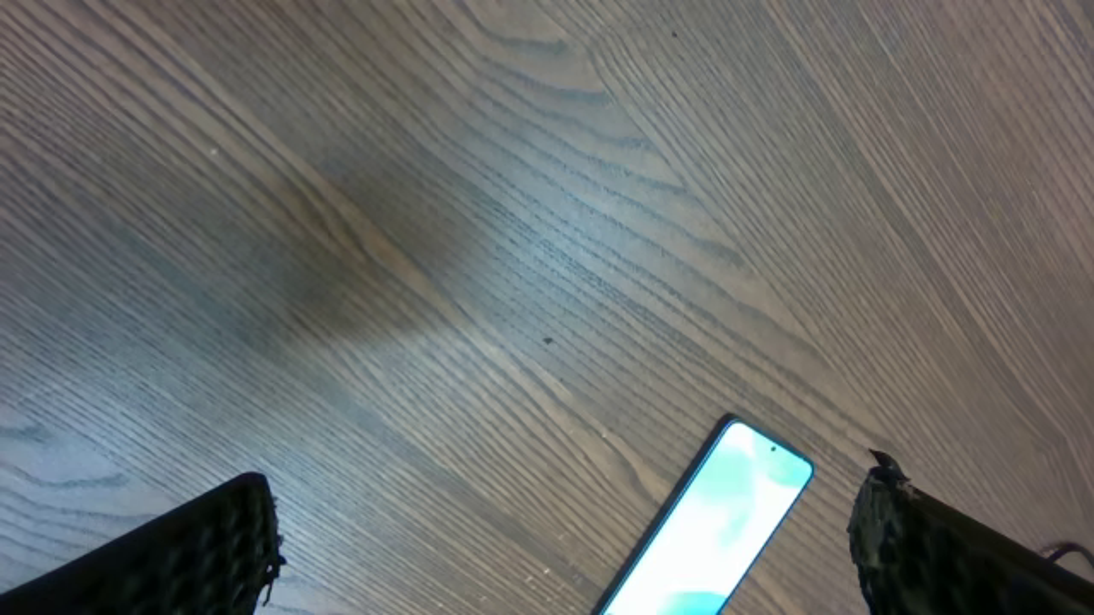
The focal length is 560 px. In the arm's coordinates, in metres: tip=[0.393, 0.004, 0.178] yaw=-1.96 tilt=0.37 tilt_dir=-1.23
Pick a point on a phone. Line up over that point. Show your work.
Phone: pixel (739, 489)
Going straight down, the gripper lands at: (441, 298)
Error right in the picture ≈ 0.172 m
Error up in the picture ≈ -0.123 m
Picture right, in the arm's axes = (cos(yaw), sin(yaw)) = (cos(-1.96), sin(-1.96)) = (-0.379, -0.925)
Picture up, in the arm's axes = (-sin(yaw), cos(yaw)) = (0.925, -0.379)
Move = error right × picture right + error up × picture up = 0.172 × (-0.379, -0.925) + (-0.123) × (0.925, -0.379) = (-0.179, -0.112) m
New position = tip + move = (0.393, 0.004) + (-0.179, -0.112) = (0.214, -0.108) m
Length of the move = √((-0.179)² + (-0.112)²) = 0.211 m
Lined up before the move (within 0.02 m)? 0.211 ≥ 0.02, so no
